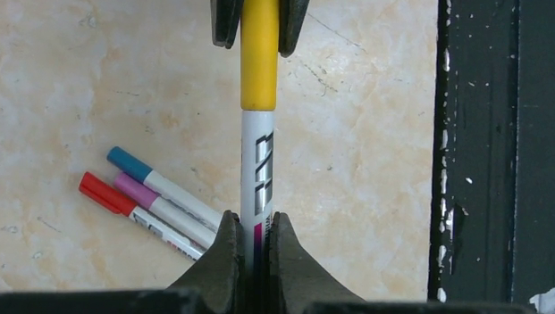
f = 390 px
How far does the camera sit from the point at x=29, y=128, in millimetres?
Looks like 258 mm.
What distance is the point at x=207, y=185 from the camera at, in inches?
That's 11.0 in.
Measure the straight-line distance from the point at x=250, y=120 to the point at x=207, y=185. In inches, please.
Roughly 6.8 in.
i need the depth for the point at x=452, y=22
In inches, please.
It's roughly 12.6 in from the lens.
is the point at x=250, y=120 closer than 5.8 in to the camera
yes
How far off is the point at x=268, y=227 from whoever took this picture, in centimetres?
It's 12.0 cm away.
